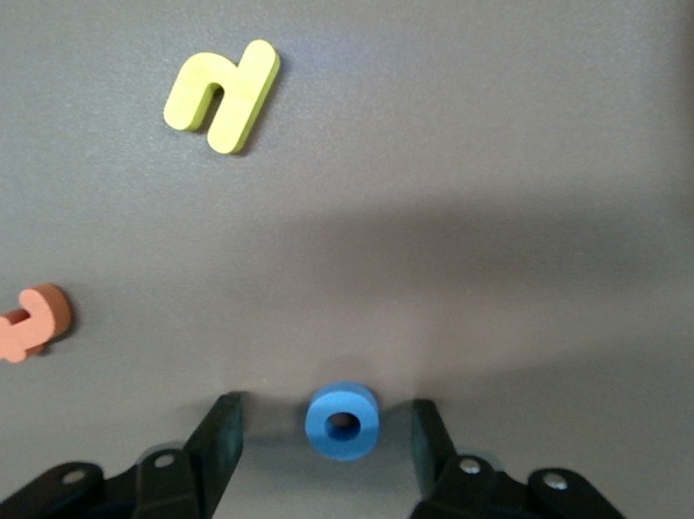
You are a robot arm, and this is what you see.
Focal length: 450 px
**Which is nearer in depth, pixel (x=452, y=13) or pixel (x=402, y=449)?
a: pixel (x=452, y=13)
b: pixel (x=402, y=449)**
a

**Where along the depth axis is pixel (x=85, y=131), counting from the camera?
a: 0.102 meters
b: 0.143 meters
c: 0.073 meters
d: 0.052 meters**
b

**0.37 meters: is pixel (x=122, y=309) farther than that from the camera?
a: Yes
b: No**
b

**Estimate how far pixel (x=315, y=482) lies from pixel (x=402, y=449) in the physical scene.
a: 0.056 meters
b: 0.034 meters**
b

